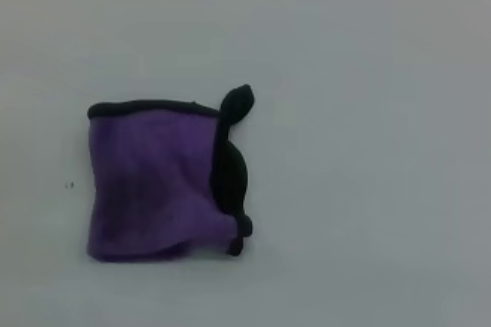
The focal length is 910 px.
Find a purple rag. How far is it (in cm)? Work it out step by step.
Location: (168, 168)
Edges: (93, 172), (246, 174)
Apparent span = √((246 − 93)² + (174 − 172)²) = 153 px
True span ≈ 9.8 cm
Distance = focal length × true span / apparent span = 910 × 9.8 / 153 = 58.3 cm
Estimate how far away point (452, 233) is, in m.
0.557
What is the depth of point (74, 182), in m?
0.596
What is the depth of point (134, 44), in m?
0.657
